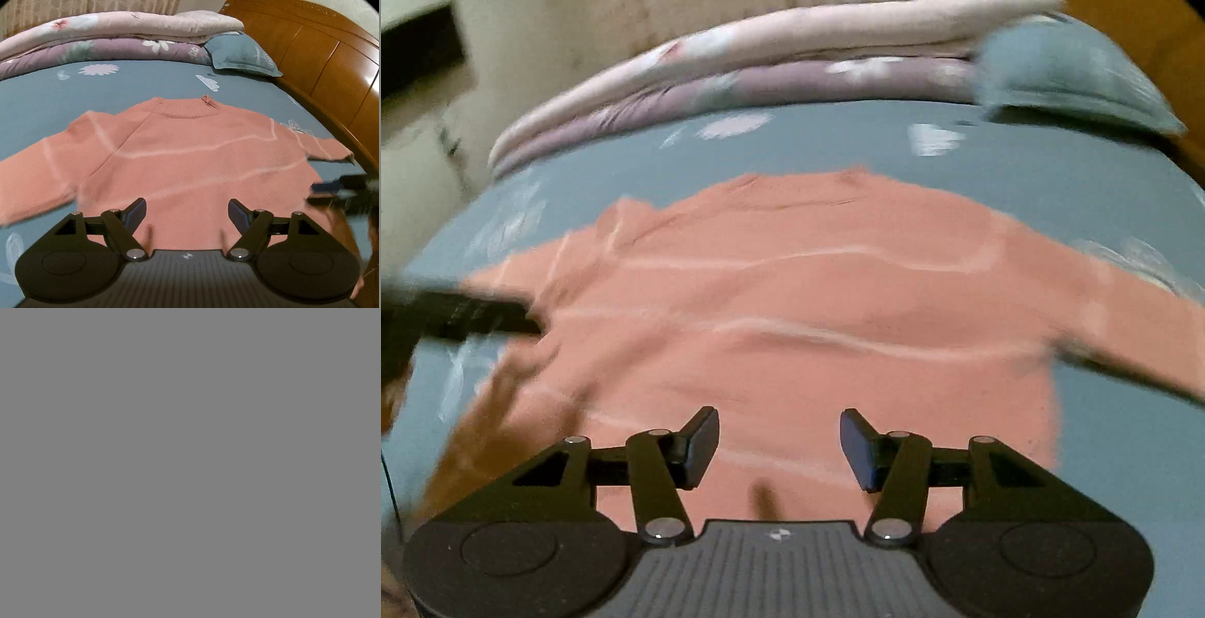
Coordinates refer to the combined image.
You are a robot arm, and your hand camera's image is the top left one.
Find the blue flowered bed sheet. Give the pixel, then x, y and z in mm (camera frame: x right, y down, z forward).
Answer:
(71, 95), at (-301, -166, 359)

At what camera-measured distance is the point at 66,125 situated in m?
0.280

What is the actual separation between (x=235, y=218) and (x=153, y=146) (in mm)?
193

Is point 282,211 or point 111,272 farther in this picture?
point 282,211

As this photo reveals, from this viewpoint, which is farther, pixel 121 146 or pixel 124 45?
pixel 124 45

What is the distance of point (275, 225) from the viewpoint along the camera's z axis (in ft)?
0.282

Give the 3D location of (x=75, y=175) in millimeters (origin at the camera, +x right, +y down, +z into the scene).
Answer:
(-154, 22, 205)

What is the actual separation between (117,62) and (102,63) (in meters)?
0.064

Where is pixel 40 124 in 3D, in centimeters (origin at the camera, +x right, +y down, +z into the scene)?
(-30.6, -7.3, 26.5)

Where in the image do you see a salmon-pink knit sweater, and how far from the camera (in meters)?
(189, 161), 0.273 meters

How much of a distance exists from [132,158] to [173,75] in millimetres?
437

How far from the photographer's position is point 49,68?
47.1 centimetres

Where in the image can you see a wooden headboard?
[331, 71]

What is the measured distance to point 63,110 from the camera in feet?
1.016

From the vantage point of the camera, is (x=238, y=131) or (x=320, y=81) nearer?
(x=238, y=131)

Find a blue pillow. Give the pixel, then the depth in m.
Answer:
(244, 57), 0.701 m

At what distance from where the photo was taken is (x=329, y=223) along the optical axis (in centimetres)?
23.3

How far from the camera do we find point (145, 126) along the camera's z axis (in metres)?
0.310

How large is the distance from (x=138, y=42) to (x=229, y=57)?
40.7 cm

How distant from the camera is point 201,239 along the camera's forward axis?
7.36 inches

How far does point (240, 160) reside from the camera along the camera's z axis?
11.63 inches
